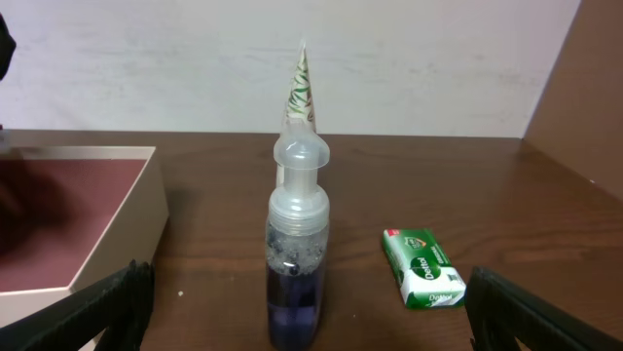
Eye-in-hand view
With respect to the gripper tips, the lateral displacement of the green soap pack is 0.11 m right.
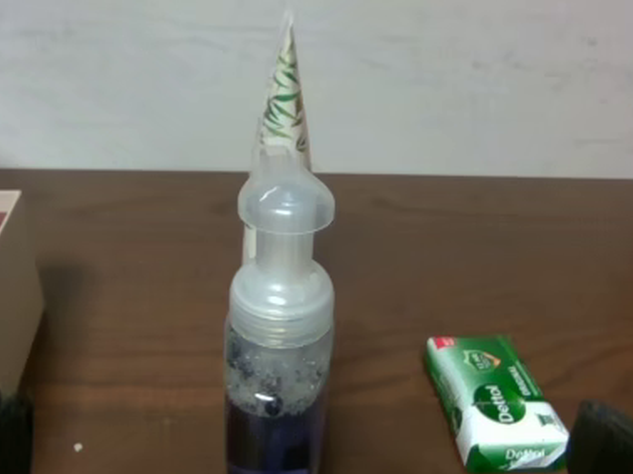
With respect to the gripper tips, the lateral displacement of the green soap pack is 0.11 m right.
